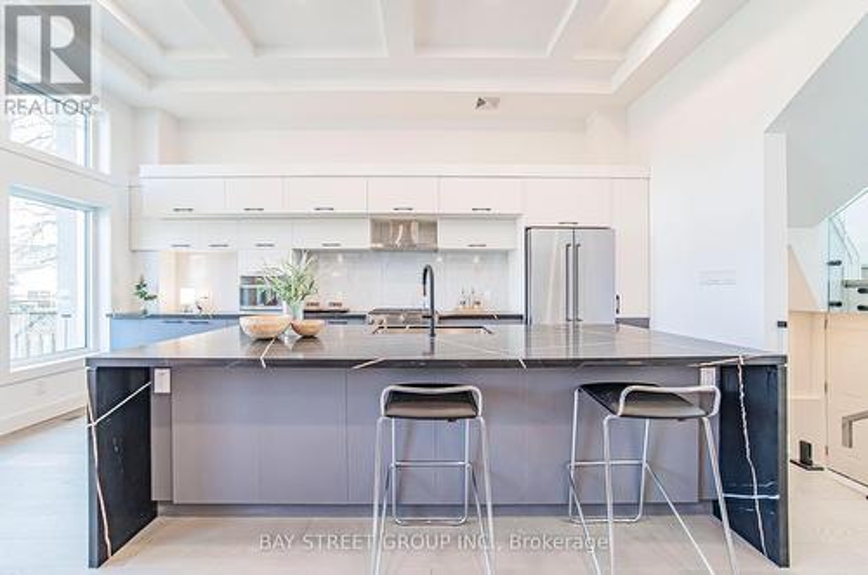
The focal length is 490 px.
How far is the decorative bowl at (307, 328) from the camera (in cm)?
265.4
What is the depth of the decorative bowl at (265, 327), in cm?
251.2
